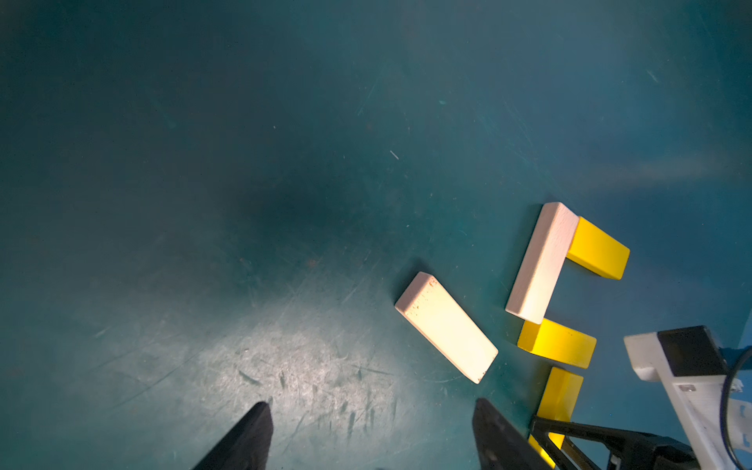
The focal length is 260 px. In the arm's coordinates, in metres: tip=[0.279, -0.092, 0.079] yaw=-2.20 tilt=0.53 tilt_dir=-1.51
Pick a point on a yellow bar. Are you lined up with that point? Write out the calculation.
Yellow bar: at (596, 252)
Spot straight below the gripper: (329, 316)
Gap right in the picture ≈ 0.229 m
Gap up in the picture ≈ 0.020 m
Picture right, in the arm's axes = (cos(yaw), sin(yaw)) = (cos(-2.20), sin(-2.20)) = (-0.589, -0.808)
Picture up, in the arm's axes = (-sin(yaw), cos(yaw)) = (0.808, -0.589)
Move = gap right × picture right + gap up × picture up = 0.229 × (-0.589, -0.808) + 0.020 × (0.808, -0.589) = (-0.119, -0.197) m
New position = tip + move = (0.279, -0.092) + (-0.119, -0.197) = (0.160, -0.289) m
Distance to move = √((-0.119)² + (-0.197)²) = 0.230 m
Lined up (within 0.02 m)? 0.230 ≥ 0.02, so no
